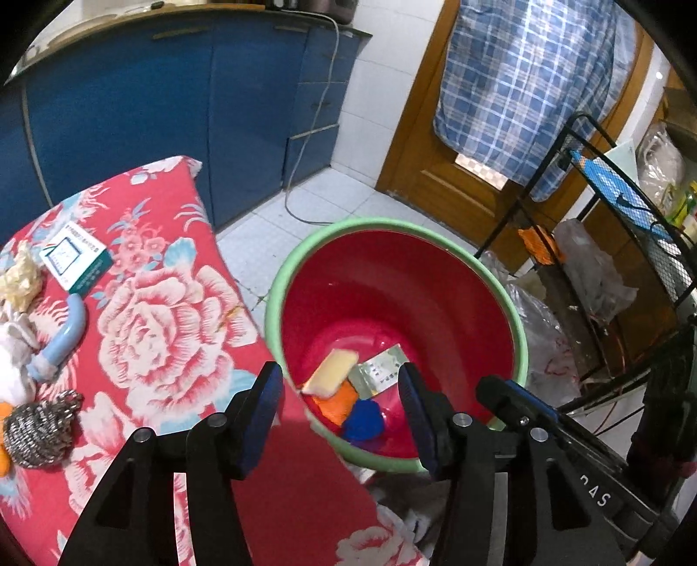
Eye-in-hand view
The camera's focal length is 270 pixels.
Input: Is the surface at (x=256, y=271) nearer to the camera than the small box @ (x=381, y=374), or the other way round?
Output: The small box @ (x=381, y=374) is closer to the camera.
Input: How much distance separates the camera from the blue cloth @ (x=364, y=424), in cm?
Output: 37.0 cm, roughly.
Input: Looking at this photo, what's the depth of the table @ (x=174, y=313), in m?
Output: That's 0.156 m.
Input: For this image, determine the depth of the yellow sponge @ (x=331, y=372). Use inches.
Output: It's roughly 16.0 in from the lens.
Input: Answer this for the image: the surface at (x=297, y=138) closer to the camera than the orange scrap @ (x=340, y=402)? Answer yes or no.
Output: No.
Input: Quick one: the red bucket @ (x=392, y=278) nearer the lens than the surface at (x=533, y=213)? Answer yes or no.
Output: Yes.
